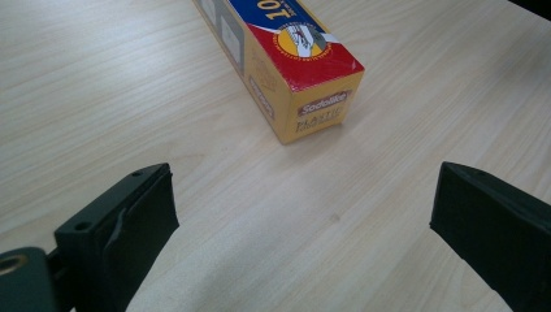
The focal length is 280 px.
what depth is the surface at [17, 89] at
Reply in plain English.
Seen from the camera, the surface at [17, 89] lies at a depth of 20.0 centimeters.

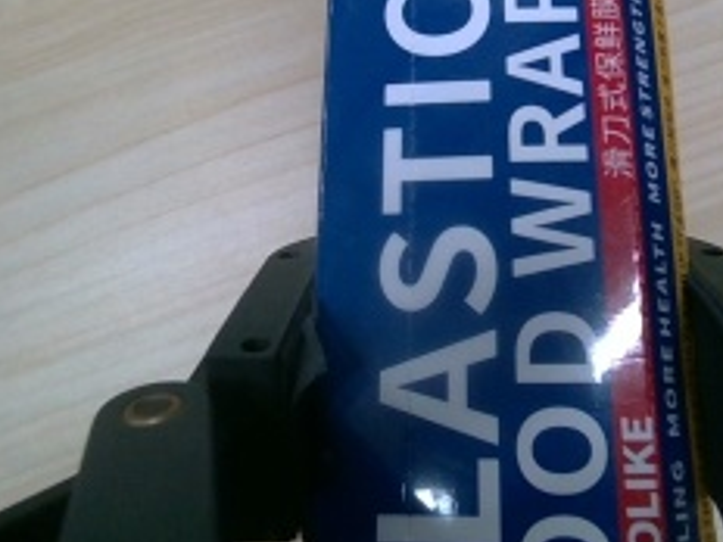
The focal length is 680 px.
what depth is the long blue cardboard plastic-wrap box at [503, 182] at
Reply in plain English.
Seen from the camera, the long blue cardboard plastic-wrap box at [503, 182] lies at a depth of 8.7 centimeters.

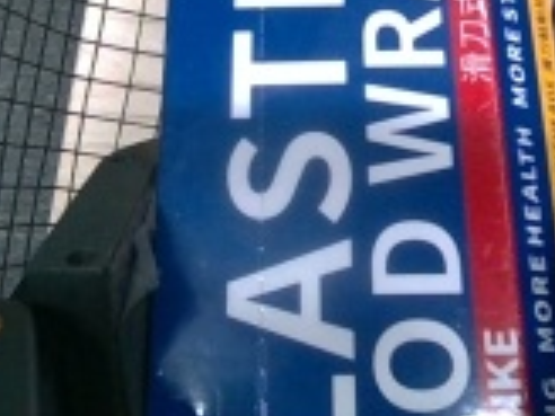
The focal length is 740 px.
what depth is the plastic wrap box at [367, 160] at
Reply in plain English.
Seen from the camera, the plastic wrap box at [367, 160] lies at a depth of 8.6 centimeters.

